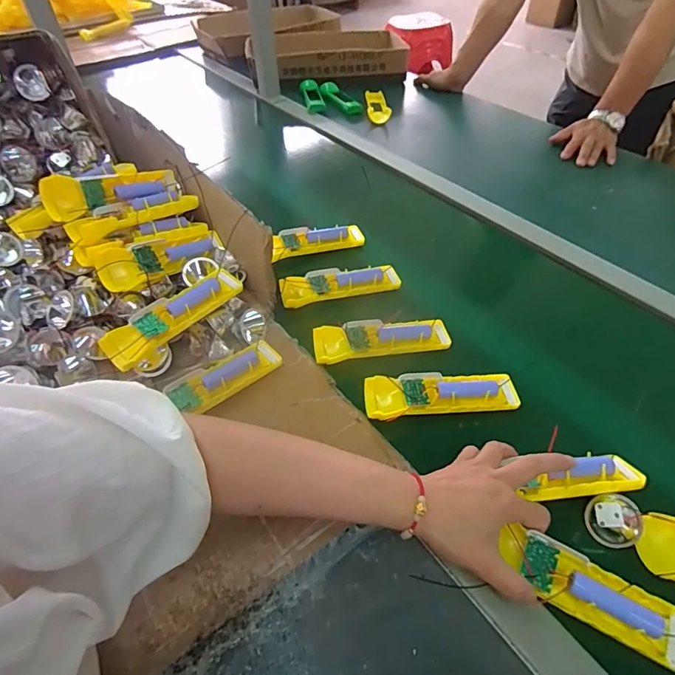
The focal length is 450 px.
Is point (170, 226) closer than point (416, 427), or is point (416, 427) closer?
point (416, 427)

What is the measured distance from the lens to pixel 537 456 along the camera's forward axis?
381 millimetres

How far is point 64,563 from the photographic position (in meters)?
0.23

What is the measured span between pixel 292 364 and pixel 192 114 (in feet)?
3.74

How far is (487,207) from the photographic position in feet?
2.41

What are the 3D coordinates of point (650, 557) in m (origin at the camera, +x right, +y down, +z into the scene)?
(0.246, 0.173, 0.355)

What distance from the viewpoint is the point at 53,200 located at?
490mm

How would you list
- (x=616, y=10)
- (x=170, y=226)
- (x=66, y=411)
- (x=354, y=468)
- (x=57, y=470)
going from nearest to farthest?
(x=57, y=470) → (x=66, y=411) → (x=354, y=468) → (x=170, y=226) → (x=616, y=10)

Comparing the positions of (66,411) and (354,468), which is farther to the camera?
(354,468)

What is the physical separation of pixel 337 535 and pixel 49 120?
58.3 cm

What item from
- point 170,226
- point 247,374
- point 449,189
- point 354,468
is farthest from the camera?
point 449,189

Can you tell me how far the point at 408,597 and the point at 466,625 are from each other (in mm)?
46

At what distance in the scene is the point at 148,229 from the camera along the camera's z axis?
0.53 m

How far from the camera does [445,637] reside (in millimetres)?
338

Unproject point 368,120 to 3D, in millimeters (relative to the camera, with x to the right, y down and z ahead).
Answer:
(65, -452, 942)

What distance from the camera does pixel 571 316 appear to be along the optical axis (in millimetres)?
595

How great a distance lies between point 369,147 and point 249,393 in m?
0.64

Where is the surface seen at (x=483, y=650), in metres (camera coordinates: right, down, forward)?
(0.107, 0.230, 0.333)

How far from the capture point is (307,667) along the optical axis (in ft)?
1.08

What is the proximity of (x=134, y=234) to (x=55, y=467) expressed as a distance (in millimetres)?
360

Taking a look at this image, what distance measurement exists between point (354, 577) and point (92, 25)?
1.49 metres

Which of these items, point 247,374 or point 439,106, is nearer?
point 247,374

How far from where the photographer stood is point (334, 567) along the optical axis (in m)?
0.37
